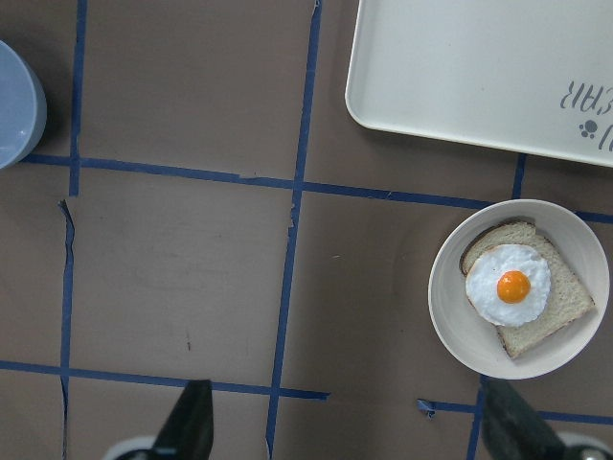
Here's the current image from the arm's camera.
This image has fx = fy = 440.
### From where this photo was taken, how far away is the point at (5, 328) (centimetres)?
49.8

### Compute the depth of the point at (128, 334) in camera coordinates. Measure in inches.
19.8

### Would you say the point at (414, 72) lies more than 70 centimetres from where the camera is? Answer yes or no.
No.

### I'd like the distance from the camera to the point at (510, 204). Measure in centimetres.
46.6

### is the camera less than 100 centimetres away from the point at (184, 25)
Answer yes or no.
Yes.

